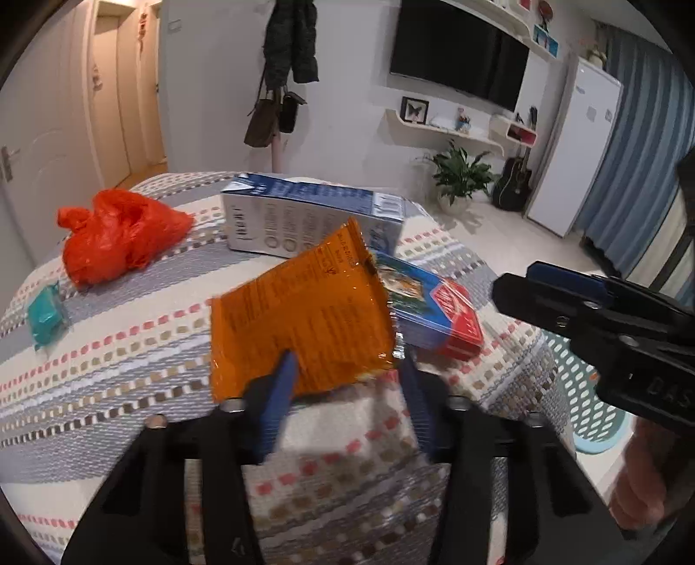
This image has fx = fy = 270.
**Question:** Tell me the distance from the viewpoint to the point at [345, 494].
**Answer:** ~10.1 cm

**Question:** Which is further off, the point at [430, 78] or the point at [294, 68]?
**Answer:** the point at [430, 78]

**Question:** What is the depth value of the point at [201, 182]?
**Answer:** ~28.0 cm

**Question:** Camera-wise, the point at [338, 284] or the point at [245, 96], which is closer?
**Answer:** the point at [338, 284]

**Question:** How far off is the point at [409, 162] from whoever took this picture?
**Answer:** ~165.3 cm

